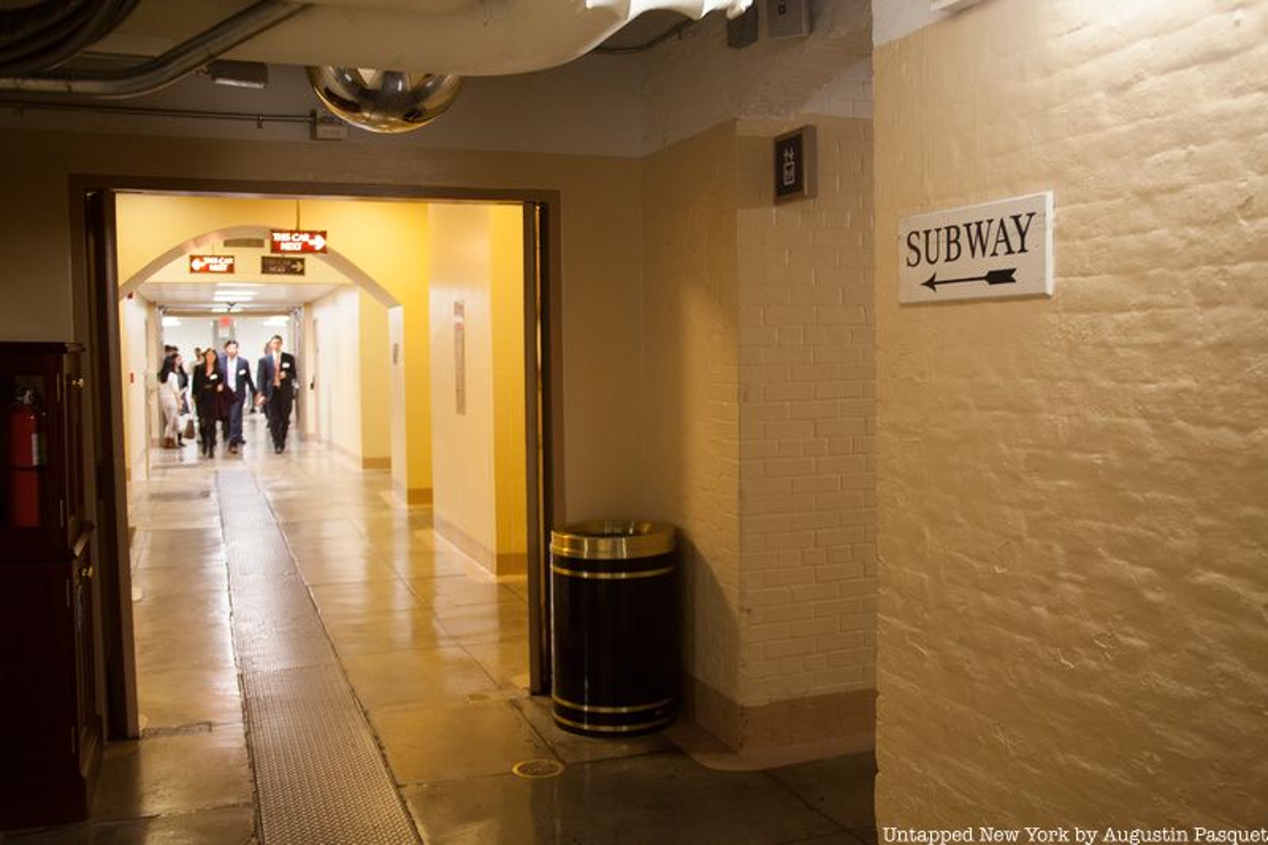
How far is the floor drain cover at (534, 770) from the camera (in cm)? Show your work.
Endpoints: (511, 769), (564, 769)
Physical span: about 21.8 cm
Span in pixels = 564 - 511 = 53 px
Focal length: about 1160 px
Depth = focal length * physical span / span in pixels = 1160 * 21.8 / 53 = 477.1 cm
